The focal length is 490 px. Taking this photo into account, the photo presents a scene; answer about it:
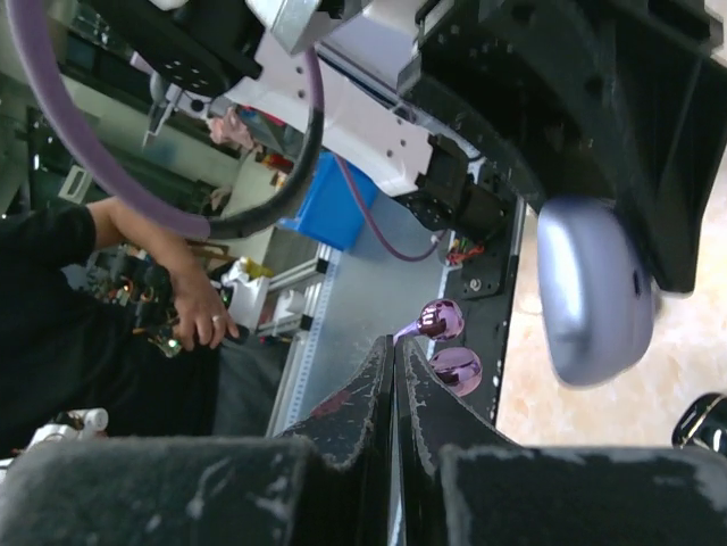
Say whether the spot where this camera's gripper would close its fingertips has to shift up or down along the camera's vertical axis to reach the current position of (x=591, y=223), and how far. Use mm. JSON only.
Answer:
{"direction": "up", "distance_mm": 37}

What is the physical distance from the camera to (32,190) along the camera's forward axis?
4663mm

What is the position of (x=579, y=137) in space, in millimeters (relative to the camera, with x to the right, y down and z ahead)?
(88, -55, 192)

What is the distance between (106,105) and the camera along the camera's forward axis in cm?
468.9

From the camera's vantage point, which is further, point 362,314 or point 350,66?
point 362,314

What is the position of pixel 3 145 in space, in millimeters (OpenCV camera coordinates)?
(-3085, -1102, 4522)

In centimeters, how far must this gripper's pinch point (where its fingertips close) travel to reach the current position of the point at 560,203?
7.4

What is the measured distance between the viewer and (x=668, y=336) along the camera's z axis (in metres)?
0.365

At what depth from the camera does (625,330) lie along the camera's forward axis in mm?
143

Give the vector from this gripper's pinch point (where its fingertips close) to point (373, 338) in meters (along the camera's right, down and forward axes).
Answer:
(0.006, 0.077, 0.597)

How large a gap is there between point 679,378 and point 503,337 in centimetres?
19.4

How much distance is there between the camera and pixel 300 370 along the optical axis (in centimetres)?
92.0

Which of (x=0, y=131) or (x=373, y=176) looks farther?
(x=0, y=131)

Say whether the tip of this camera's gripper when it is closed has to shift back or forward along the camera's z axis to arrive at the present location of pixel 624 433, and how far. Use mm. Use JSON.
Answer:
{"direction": "forward", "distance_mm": 221}

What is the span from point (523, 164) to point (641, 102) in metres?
0.045

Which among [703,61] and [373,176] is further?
[373,176]

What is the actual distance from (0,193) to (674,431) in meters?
5.399

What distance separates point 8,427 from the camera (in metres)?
0.825

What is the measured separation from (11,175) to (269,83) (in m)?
5.152

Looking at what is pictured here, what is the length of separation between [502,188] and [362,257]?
0.334 m

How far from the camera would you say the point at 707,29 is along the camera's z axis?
0.158 meters

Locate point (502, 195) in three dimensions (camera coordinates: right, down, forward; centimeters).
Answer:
(17.4, -9.7, 60.0)

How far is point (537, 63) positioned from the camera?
148 millimetres

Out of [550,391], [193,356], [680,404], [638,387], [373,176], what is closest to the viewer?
[680,404]

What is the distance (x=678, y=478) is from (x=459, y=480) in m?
0.015

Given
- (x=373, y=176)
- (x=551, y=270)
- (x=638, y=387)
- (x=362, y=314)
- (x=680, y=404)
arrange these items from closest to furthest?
(x=551, y=270) → (x=680, y=404) → (x=638, y=387) → (x=373, y=176) → (x=362, y=314)

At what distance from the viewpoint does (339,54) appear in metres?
0.722
